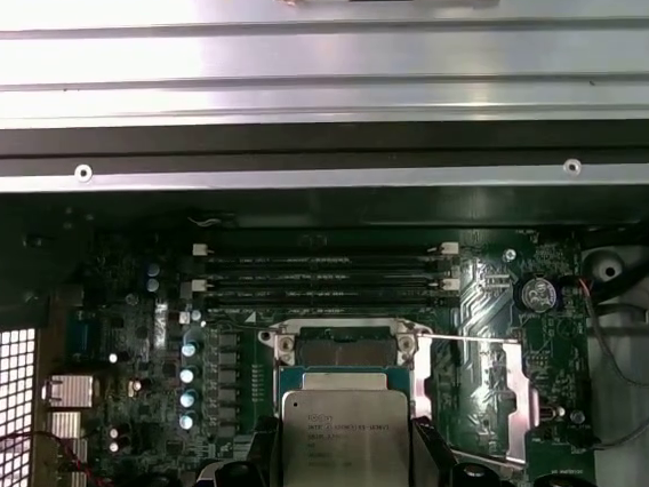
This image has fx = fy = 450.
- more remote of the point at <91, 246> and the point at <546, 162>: point at <91, 246>
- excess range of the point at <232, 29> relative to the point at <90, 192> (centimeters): 18.2
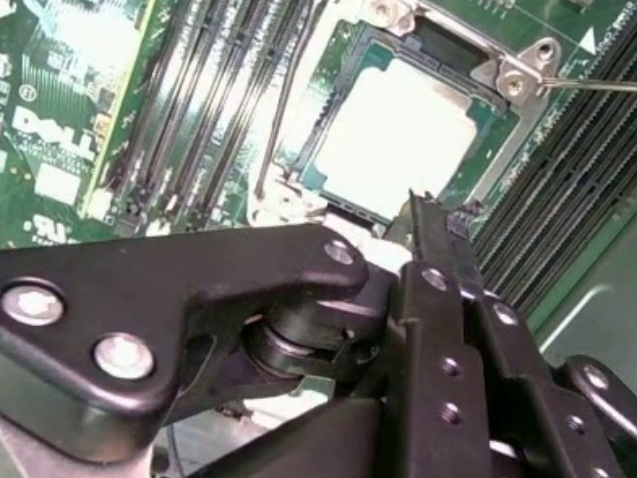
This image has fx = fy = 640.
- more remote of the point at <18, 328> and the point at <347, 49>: point at <347, 49>
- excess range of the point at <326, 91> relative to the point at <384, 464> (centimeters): 13.4
